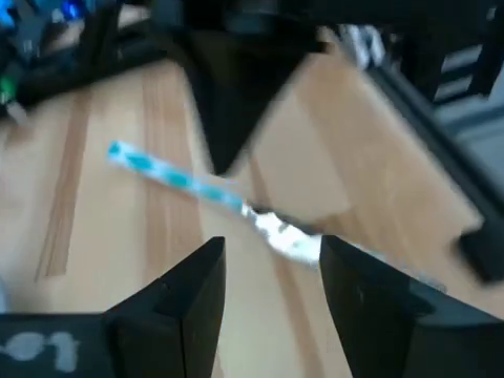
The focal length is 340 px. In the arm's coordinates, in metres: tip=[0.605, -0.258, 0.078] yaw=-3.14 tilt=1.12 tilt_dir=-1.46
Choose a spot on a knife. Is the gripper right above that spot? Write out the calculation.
Knife: pixel (206, 193)
Going straight down, the gripper lands at: (300, 333)
Error right in the image ≈ -0.053 m
Error up in the image ≈ 0.097 m
Image right, in the arm's axes = (cos(yaw), sin(yaw)) = (cos(-3.14), sin(-3.14)) = (-1.000, -0.002)
Image up, in the arm's axes = (-sin(yaw), cos(yaw)) = (0.002, -1.000)
Move = error right * image right + error up * image up = -0.053 * (-1.000, -0.002) + 0.097 * (0.002, -1.000) = (0.053, -0.097) m
Target = tip + move = (0.605, -0.258) + (0.053, -0.097) = (0.658, -0.355) m
Distance to move = sqrt(0.053^2 + (-0.097)^2) = 0.111 m
Lined up (within 0.02 m)? 0.111 >= 0.02, so no
